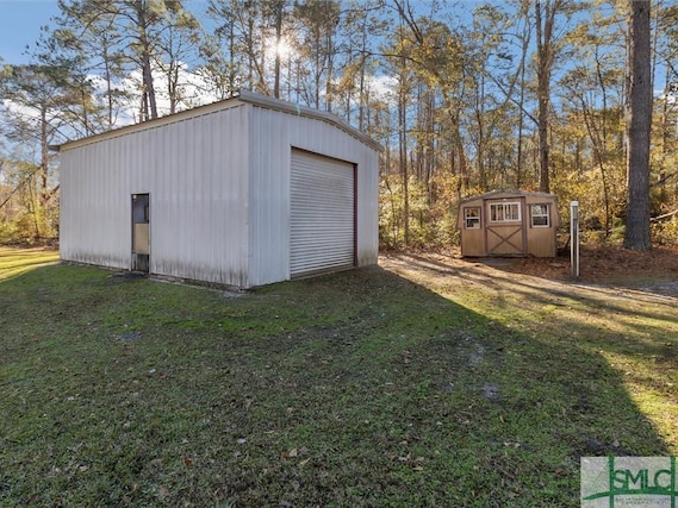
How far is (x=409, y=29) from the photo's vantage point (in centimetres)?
1291

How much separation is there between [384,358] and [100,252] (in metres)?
7.98

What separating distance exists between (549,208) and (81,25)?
17.0 m

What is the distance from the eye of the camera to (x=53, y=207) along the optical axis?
56.5 ft

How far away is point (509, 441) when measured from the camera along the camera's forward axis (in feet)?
6.77

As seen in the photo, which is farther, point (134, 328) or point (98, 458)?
point (134, 328)

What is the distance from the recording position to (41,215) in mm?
16573

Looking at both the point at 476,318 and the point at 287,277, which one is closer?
the point at 476,318

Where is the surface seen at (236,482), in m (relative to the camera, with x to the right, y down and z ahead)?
(-0.48, 1.07, 1.74)

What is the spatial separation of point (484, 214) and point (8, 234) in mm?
19152

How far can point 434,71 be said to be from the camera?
12.6m

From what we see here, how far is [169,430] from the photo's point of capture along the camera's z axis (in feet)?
7.06

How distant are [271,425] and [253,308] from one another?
294cm

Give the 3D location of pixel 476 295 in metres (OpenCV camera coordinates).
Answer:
(2.09, 0.64, 5.89)

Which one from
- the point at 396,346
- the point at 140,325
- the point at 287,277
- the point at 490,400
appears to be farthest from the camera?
the point at 287,277

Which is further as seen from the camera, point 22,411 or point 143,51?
point 143,51

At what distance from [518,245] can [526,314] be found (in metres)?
5.20

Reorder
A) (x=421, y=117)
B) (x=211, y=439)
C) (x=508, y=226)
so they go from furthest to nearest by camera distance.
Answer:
(x=421, y=117)
(x=508, y=226)
(x=211, y=439)

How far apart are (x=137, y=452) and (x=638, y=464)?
2.51 metres

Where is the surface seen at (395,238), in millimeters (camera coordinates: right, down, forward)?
(1876, -522, 12844)

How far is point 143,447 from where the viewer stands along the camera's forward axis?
1.98m

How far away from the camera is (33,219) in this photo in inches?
647

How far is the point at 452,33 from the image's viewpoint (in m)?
12.7
